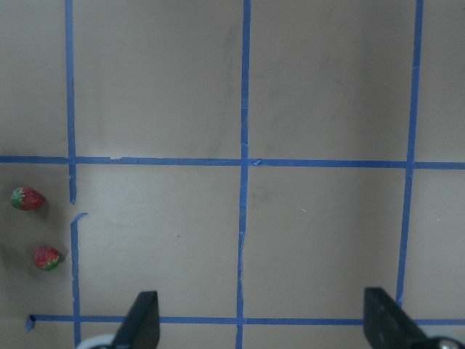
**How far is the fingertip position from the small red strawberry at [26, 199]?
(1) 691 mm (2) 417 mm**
(2) 417 mm

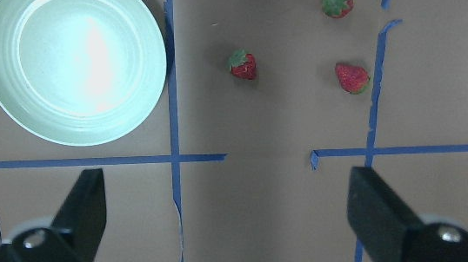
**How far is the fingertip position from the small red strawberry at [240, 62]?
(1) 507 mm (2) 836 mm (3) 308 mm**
(3) 308 mm

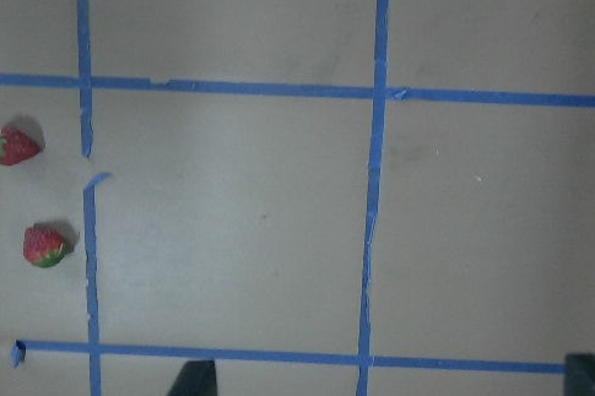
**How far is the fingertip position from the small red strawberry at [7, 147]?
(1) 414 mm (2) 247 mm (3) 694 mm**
(1) 414 mm

